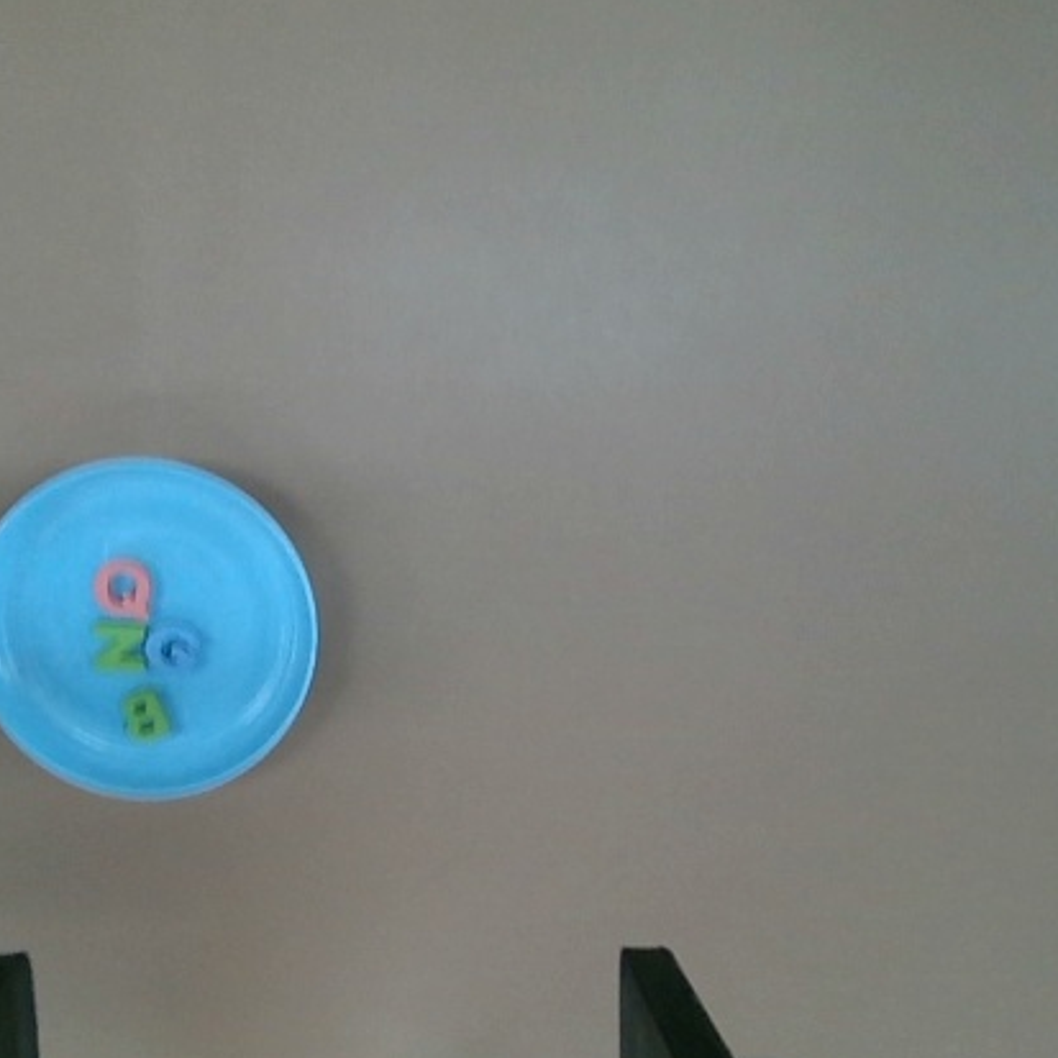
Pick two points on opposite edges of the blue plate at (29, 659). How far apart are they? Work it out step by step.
Actual span ≈ 19.8 cm
Edge pixels: (142, 459), (142, 797)
Span in the image = 797 − 459 = 338 px
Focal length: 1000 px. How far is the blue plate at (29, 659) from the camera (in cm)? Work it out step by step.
Depth = focal length × actual span ÷ span in the image = 1000 × 19.8 ÷ 338 = 58.6 cm
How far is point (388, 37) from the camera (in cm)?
52.4
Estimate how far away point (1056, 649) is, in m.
0.612
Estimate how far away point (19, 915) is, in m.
0.624
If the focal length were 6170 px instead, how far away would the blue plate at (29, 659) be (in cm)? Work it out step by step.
Depth = focal length × actual span ÷ span in the image = 6170 × 19.8 ÷ 338 = 361.4 cm
